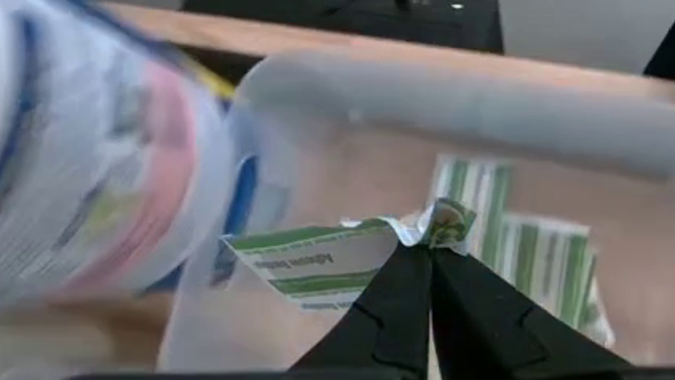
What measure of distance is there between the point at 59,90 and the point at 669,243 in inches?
9.08

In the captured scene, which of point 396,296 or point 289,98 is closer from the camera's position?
point 396,296

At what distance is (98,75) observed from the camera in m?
0.15

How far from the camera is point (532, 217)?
0.22 metres

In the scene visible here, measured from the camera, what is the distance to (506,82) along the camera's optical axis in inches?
8.50

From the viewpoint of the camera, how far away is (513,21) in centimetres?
108.6

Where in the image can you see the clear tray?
(535, 122)

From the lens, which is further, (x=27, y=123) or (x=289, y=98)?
(x=289, y=98)

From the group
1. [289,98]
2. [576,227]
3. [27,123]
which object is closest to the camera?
[27,123]

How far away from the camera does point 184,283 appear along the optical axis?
201 millimetres

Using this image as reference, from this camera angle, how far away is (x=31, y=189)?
13.5 cm

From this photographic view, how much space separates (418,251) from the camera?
97 mm

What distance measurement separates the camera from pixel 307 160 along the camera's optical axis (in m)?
0.27

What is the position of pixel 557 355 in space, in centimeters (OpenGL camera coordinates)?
(2.6, -1.9, -5.9)

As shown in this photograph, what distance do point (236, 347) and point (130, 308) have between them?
7.2 cm

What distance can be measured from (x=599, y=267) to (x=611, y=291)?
11 millimetres

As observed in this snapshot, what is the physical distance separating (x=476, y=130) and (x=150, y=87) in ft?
0.46

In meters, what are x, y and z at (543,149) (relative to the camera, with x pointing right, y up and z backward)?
(0.094, 0.019, -0.228)
